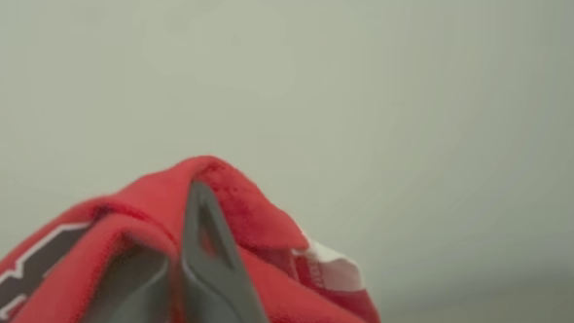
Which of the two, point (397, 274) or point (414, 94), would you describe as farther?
point (397, 274)

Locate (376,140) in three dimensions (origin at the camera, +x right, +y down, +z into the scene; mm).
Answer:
(105, -25, 594)

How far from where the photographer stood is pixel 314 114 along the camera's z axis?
0.543m

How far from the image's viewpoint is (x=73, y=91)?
1.373 feet

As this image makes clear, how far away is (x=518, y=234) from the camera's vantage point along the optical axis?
30.57 inches

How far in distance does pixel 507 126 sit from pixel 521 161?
71mm

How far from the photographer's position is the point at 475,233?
733mm

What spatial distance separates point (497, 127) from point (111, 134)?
0.501m

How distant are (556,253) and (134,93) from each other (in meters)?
0.736

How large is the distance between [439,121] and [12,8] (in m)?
0.498

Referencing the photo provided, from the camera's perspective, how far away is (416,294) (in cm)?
72.3

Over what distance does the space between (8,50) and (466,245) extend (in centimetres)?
65.6

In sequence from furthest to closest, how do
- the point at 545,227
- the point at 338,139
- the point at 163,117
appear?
the point at 545,227
the point at 338,139
the point at 163,117

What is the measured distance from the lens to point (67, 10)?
393 mm

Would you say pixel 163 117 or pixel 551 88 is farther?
pixel 551 88

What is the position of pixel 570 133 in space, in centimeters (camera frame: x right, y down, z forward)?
(40.0, -3.9, 74.3)

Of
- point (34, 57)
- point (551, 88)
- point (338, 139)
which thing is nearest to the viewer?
point (34, 57)

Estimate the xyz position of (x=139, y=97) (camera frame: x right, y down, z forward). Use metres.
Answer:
(-0.145, -0.064, 0.449)

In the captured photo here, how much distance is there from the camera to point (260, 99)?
508mm

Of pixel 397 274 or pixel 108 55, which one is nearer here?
pixel 108 55

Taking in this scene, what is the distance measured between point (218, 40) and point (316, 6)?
4.28 inches

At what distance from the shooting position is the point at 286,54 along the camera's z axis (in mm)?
504

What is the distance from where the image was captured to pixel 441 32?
576 mm
